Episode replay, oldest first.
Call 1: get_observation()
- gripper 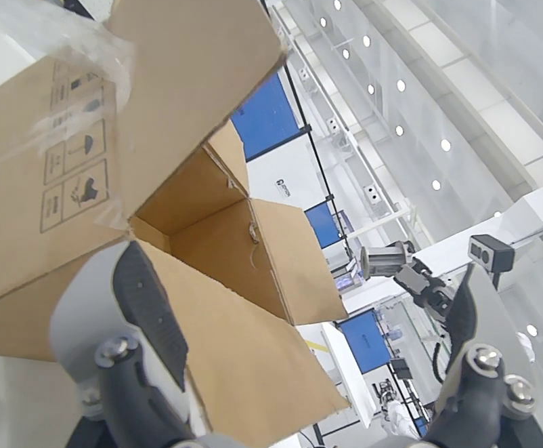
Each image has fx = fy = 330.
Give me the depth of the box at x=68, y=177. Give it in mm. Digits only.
215
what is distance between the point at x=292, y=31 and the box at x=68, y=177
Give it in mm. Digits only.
8211
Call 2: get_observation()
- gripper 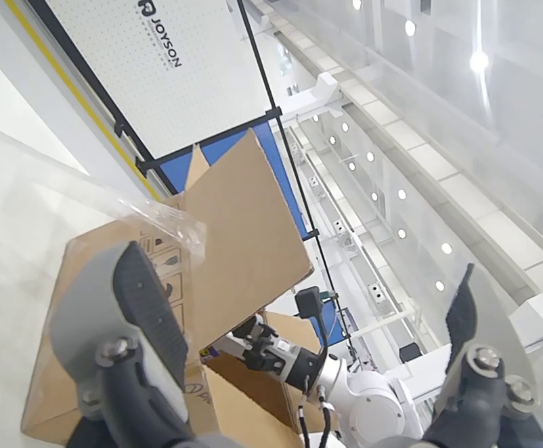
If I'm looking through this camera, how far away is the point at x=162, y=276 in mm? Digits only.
328
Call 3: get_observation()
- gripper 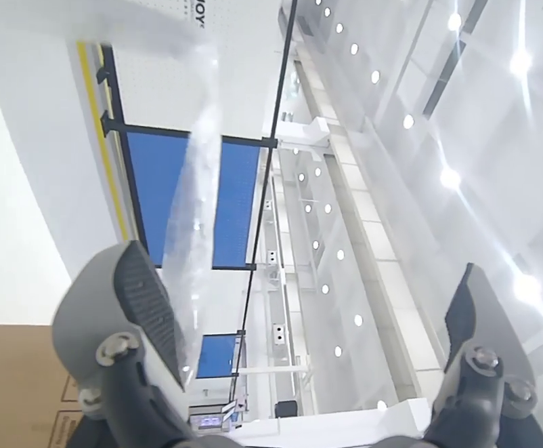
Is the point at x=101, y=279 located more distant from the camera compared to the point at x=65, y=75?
No.
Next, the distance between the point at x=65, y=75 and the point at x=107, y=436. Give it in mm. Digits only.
2154
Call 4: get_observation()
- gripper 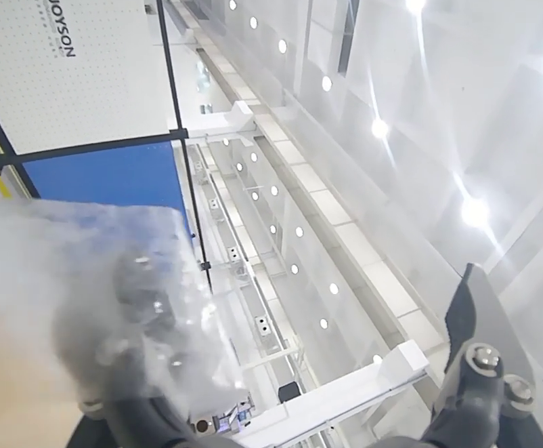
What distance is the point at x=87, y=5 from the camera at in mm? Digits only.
1834
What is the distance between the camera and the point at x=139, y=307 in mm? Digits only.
94
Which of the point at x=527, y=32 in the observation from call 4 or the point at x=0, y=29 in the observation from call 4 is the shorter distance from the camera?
point at x=0, y=29 in the observation from call 4
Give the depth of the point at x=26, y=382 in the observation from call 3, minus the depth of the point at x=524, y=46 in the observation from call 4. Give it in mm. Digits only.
-3334
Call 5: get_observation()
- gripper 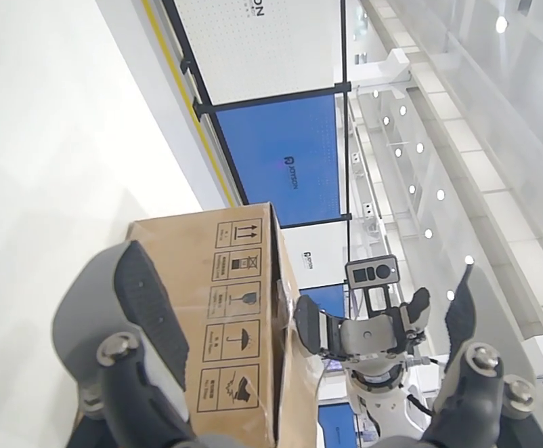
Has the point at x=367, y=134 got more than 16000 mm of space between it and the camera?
No.
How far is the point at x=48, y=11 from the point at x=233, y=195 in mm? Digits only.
3015
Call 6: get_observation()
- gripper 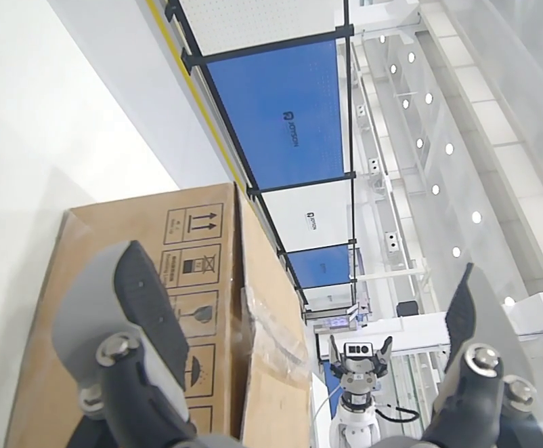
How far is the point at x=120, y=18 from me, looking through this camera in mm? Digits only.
1694
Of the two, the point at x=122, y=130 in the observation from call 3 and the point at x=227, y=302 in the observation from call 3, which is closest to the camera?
point at x=122, y=130 in the observation from call 3
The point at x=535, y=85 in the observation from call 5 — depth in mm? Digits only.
4326
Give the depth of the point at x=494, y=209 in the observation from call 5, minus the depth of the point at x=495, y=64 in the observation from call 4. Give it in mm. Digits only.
1007
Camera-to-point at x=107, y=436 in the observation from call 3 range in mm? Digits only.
79
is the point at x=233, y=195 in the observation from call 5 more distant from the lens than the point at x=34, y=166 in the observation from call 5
Yes.
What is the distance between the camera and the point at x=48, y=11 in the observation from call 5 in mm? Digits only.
309
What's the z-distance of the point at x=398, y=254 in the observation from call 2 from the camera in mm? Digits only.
6930
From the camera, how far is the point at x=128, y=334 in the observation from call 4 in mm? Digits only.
86
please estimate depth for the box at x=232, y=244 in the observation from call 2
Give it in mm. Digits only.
296
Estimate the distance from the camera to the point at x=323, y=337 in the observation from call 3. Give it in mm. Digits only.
6744
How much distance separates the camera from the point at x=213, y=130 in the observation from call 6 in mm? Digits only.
2834
